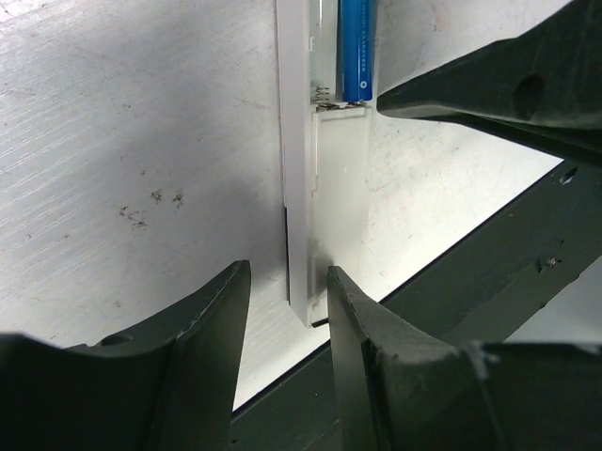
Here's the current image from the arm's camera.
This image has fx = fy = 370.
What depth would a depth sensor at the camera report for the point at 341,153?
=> 13.3cm
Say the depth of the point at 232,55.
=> 12.3cm
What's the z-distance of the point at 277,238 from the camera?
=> 16.1cm
